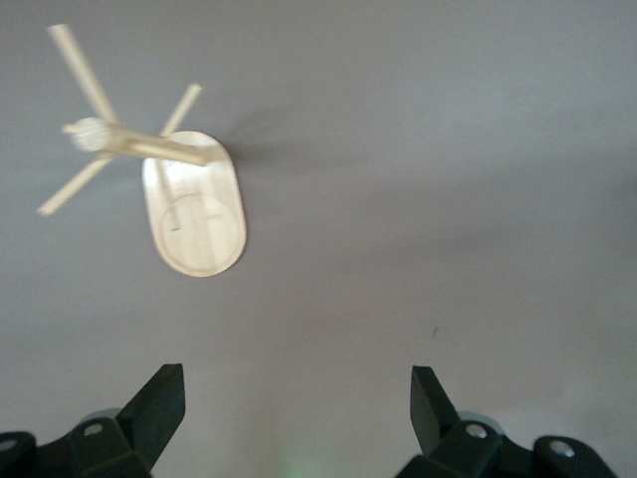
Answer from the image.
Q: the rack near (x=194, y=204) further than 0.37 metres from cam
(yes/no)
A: Yes
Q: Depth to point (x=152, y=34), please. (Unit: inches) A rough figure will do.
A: About 21 inches
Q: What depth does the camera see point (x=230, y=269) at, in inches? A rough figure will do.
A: About 24 inches
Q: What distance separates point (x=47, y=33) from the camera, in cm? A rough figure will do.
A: About 53 centimetres
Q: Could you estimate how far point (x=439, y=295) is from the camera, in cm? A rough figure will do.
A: About 65 centimetres
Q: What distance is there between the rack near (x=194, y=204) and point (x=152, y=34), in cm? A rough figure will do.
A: About 25 centimetres
